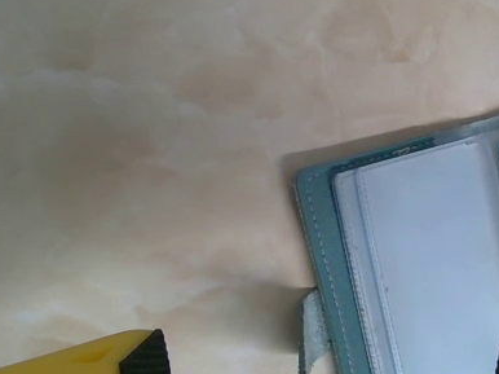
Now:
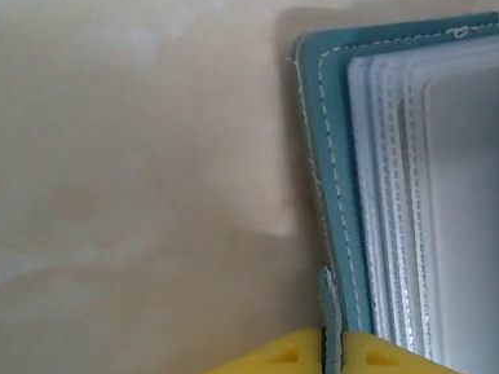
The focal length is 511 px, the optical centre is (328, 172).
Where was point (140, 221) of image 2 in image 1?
[261, 266]
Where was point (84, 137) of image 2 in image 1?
[237, 225]
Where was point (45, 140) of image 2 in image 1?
[222, 226]
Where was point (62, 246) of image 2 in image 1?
[226, 276]
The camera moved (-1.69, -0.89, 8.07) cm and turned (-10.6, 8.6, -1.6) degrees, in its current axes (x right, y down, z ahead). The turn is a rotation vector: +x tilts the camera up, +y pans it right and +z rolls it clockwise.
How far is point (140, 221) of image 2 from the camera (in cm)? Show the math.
In image 1: (261, 266)
Lens distortion: small
With the camera's turn undone = (261, 266) rotated by (10.6, -8.6, 1.6) degrees = (181, 169)
Shift in y = 169 − 221 = -52 px
Pixels from centre = 169 − 172 = -3 px
Depth = (focal length × move down − pixels from centre × move ahead) / shift = (511 × (-0.89) − (-3) × 8.07) / (-52) = (-454.79 − (-24.21)) / (-52) = -430.58 / (-52) = 8.3 cm
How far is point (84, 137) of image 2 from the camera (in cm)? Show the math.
In image 1: (237, 225)
Lens distortion: small
With the camera's turn undone = (237, 225) rotated by (10.6, -8.6, 1.6) degrees = (155, 126)
Shift in x = 155 − 84 = 71 px
Pixels from centre = 155 − 328 = -173 px
Depth = (focal length × move right − pixels from centre × move ahead) / shift = (511 × (-1.69) − (-173) × 8.07) / 71 = (-863.59 − (-1396.11)) / 71 = 532.52 / 71 = 7.5 cm
